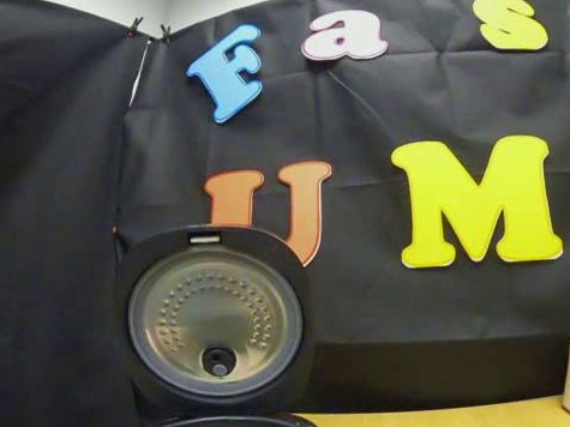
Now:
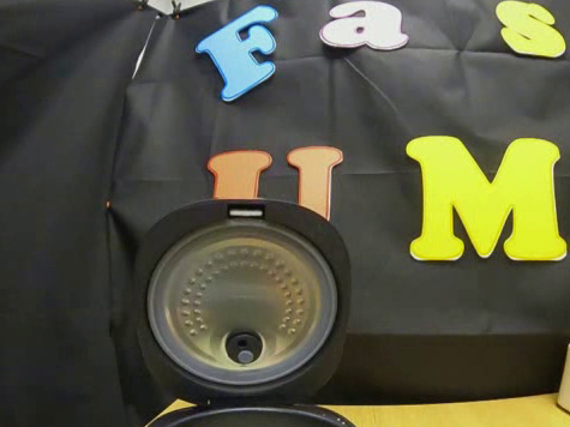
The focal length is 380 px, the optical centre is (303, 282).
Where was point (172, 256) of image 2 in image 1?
[145, 281]
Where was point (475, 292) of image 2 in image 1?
[470, 296]
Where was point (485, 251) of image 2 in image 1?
[477, 254]
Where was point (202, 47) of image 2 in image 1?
[192, 70]
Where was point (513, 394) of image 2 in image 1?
[516, 396]
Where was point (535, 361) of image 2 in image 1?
[538, 363]
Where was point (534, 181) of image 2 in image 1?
[524, 179]
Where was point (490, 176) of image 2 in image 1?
[477, 178]
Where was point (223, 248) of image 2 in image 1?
[191, 272]
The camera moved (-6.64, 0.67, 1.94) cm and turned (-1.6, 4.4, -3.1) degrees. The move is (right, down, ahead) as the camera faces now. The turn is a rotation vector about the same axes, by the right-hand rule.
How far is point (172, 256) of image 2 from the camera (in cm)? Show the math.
Same point in image 1: (145, 281)
Lens distortion: too large to triangulate
Depth ≈ 33.1 cm
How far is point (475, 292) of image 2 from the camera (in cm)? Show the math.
Same point in image 1: (470, 296)
Lens distortion: too large to triangulate
Depth ≈ 67.6 cm
